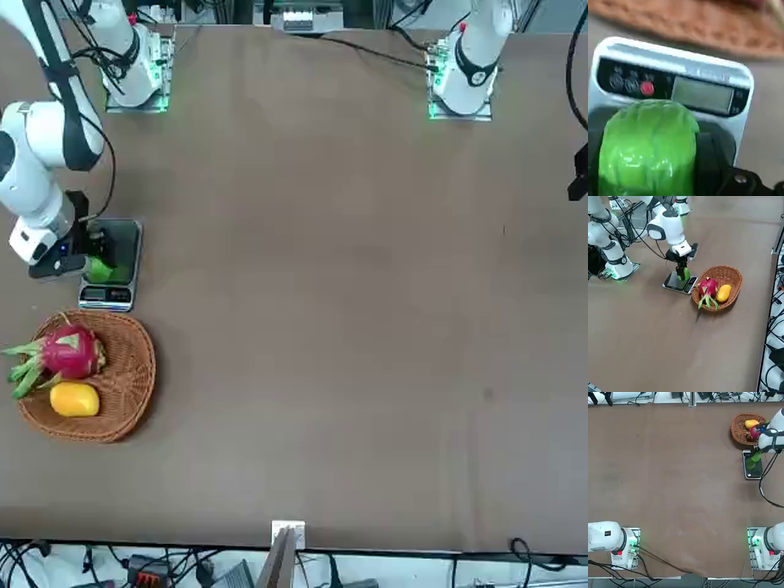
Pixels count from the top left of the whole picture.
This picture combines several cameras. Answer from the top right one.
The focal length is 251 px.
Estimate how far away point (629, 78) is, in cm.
22.7
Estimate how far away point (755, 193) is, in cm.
8.9
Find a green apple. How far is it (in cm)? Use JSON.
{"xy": [647, 153], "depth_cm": 10.7}
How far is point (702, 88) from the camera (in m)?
0.23
